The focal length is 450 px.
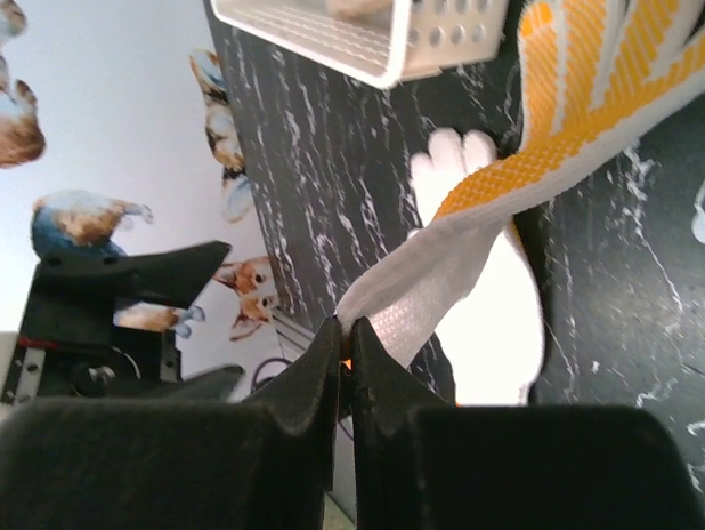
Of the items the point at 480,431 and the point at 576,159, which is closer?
the point at 480,431

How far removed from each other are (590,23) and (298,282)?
0.543m

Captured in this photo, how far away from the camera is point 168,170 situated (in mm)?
752

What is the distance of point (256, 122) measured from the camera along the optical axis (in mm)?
644

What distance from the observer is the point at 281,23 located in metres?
0.347

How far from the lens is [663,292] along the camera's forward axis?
0.718ft

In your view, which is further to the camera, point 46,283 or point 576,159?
point 46,283

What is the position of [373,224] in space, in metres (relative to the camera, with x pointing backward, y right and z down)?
(-0.444, 0.021, -0.040)

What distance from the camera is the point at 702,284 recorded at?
20.3 centimetres

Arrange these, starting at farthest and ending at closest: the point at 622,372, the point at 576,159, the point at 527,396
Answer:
1. the point at 527,396
2. the point at 622,372
3. the point at 576,159

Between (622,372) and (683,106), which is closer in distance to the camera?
(683,106)

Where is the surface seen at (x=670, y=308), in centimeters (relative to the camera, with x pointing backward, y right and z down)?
(-21.8, 15.7, 2.2)

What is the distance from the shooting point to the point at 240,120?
701mm

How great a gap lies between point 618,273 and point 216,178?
0.693m

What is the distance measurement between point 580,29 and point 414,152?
0.163m

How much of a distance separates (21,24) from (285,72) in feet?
1.418

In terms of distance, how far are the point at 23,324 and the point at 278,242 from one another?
46.0 centimetres

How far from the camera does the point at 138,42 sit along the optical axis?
71.2 centimetres

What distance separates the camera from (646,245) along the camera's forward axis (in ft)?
0.719

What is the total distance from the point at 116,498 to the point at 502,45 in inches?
11.35

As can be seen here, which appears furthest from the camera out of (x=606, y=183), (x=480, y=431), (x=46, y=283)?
(x=46, y=283)

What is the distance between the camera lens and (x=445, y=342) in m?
0.375

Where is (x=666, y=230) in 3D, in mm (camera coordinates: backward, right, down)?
(-209, 149, -17)
